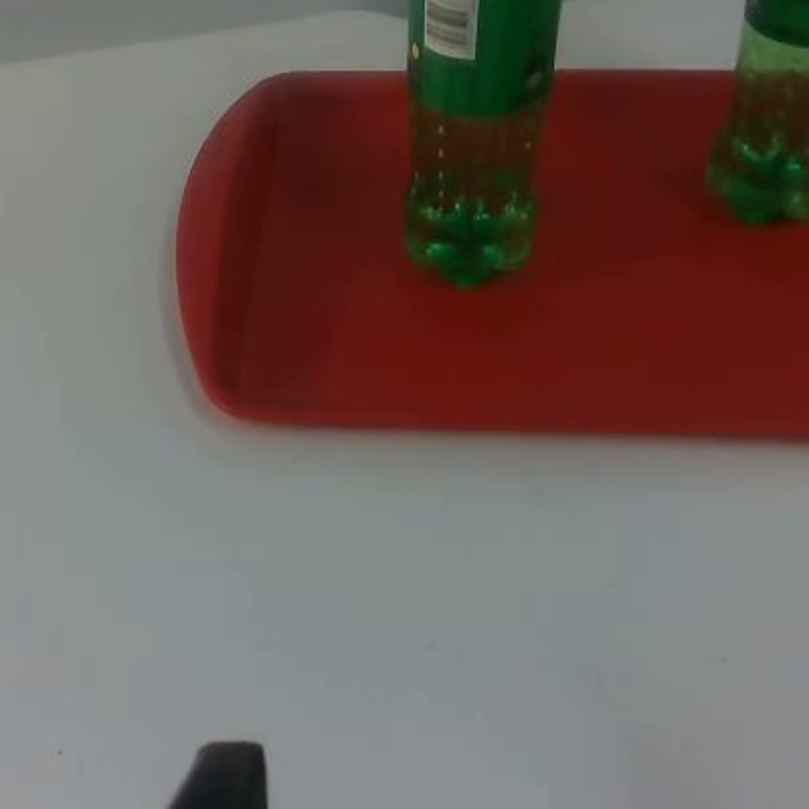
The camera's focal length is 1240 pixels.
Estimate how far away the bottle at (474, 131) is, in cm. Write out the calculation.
Actual span ≈ 5.4 cm
Edges: (412, 131), (541, 132)
Span in the image = √((541 - 412)² + (132 - 131)²) = 129 px
Depth = focal length × actual span / span in the image = 1240 × 5.4 / 129 = 51.9 cm
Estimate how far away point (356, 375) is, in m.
0.544
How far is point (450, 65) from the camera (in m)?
0.491
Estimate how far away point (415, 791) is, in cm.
42.1
